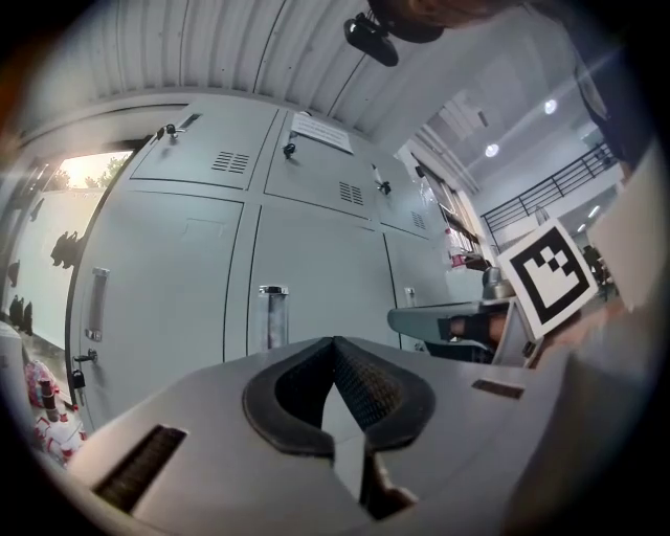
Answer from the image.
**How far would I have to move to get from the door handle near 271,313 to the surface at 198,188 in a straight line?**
252 millimeters.

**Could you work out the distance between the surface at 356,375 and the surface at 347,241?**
268 millimeters.

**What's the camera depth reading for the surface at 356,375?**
79 millimeters.

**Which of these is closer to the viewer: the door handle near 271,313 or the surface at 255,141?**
The door handle near 271,313.

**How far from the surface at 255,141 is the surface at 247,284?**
343 millimeters.

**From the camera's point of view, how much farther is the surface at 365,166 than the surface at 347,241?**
147 millimeters.

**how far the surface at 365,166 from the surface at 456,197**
6160 millimeters.

